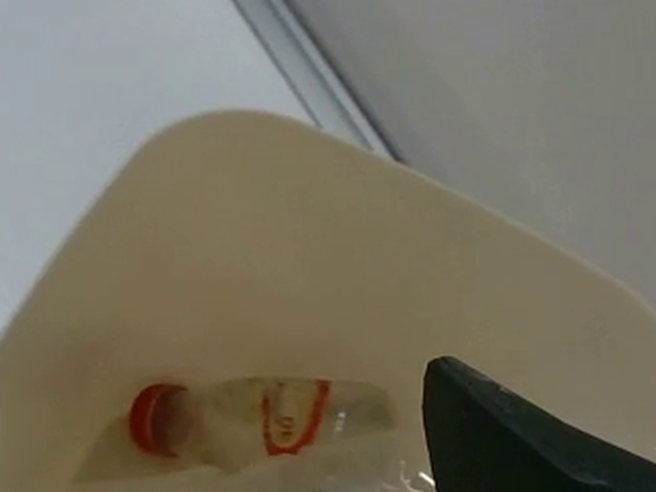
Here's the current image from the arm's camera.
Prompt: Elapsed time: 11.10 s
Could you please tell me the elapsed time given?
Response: 11.10 s

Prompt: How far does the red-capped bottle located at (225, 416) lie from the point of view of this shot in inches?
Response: 16.6 in.

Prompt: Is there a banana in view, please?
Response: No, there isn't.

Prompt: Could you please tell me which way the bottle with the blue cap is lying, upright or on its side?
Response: On its side, but its cap is red.

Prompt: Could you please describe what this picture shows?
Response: A clear plastic bottle with a red cap lies in a cream-coloured container, with a dark gripper part at the lower right.

